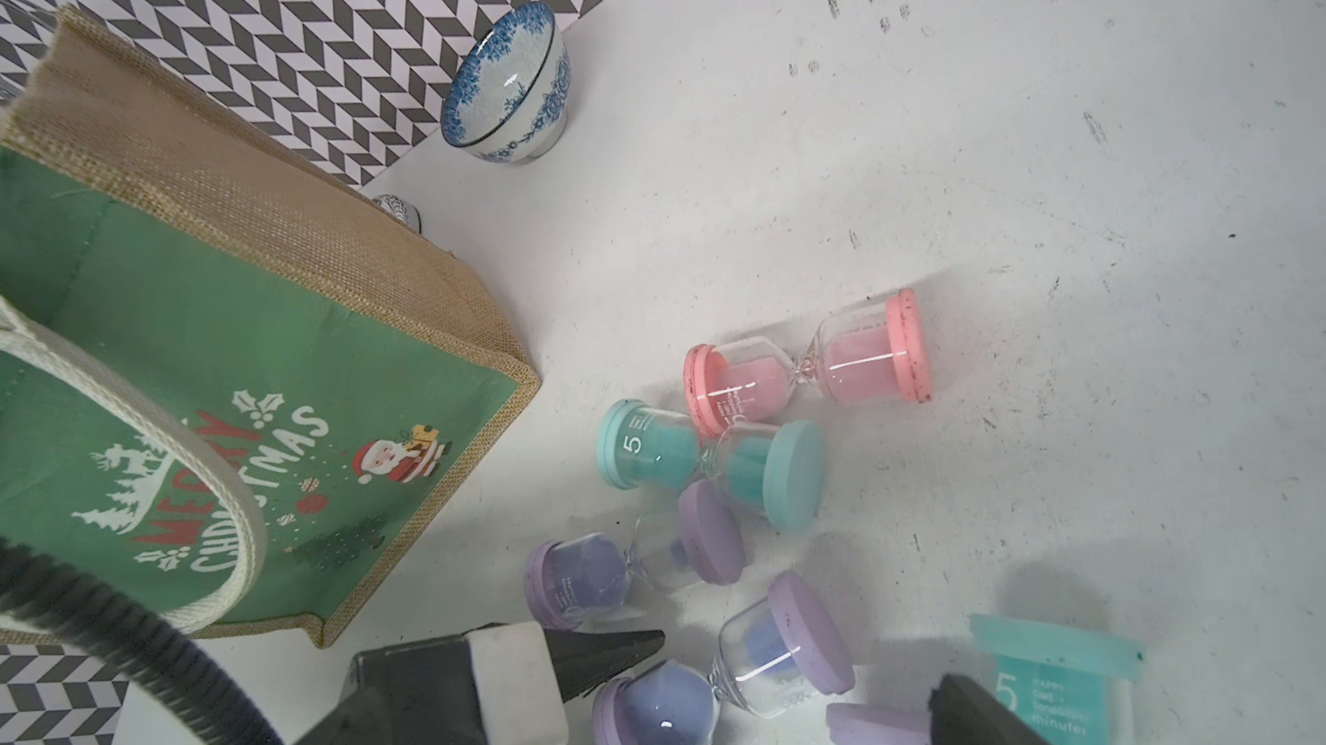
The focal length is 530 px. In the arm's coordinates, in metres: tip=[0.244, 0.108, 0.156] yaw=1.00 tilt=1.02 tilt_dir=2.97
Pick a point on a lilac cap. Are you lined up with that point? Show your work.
Lilac cap: pixel (808, 631)
Where the gripper would land if lowered straight down: (827, 700)
Error right in the image ≈ 0.000 m
Error up in the image ≈ 0.022 m
Image right, in the arm's axes = (cos(yaw), sin(yaw)) = (cos(1.00), sin(1.00)) = (0.540, 0.841)
Image up, in the arm's axes = (-sin(yaw), cos(yaw)) = (-0.841, 0.540)
Move = error right · image right + error up · image up = 0.000 · (0.540, 0.841) + 0.022 · (-0.841, 0.540) = (-0.019, 0.012) m
New position = tip + move = (0.244, 0.108) + (-0.019, 0.012) = (0.225, 0.120) m
Distance to move = √((-0.019)² + 0.012²) = 0.022 m
Lined up (within 0.02 m)? 0.022 ≥ 0.02, so no
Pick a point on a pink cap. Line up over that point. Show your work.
Pink cap: pixel (904, 327)
Where the gripper would land if lowered straight down: (827, 700)
Error right in the image ≈ 0.054 m
Error up in the image ≈ 0.121 m
Image right, in the arm's axes = (cos(yaw), sin(yaw)) = (cos(1.00), sin(1.00)) = (0.540, 0.841)
Image up, in the arm's axes = (-sin(yaw), cos(yaw)) = (-0.841, 0.540)
Move = error right · image right + error up · image up = 0.054 · (0.540, 0.841) + 0.121 · (-0.841, 0.540) = (-0.073, 0.111) m
New position = tip + move = (0.244, 0.108) + (-0.073, 0.111) = (0.171, 0.219) m
Distance to move = √((-0.073)² + 0.111²) = 0.133 m
Lined up before the move (within 0.02 m)? 0.133 ≥ 0.02, so no
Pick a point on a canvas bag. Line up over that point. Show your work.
Canvas bag: pixel (204, 380)
Where the gripper would land if lowered straight down: (827, 700)
Error right in the image ≈ -0.230 m
Error up in the image ≈ 0.123 m
Image right, in the arm's axes = (cos(yaw), sin(yaw)) = (cos(1.00), sin(1.00)) = (0.540, 0.841)
Image up, in the arm's axes = (-sin(yaw), cos(yaw)) = (-0.841, 0.540)
Move = error right · image right + error up · image up = -0.230 · (0.540, 0.841) + 0.123 · (-0.841, 0.540) = (-0.228, -0.127) m
New position = tip + move = (0.244, 0.108) + (-0.228, -0.127) = (0.016, -0.019) m
Distance to move = √((-0.228)² + (-0.127)²) = 0.261 m
Lined up before the move (within 0.02 m)? 0.261 ≥ 0.02, so no
